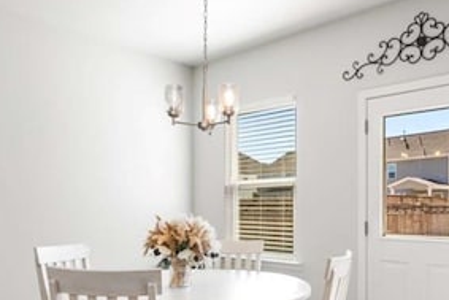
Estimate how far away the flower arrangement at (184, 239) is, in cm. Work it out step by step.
Endpoints: (142, 245), (217, 245)
Real size ≈ 39.6 cm
Size in pixels = 217 - 142 = 75 px
Focal length ≈ 460 px
Distance = focal length · real size / size in pixels = 460 · 39.6 / 75 = 242.9 cm
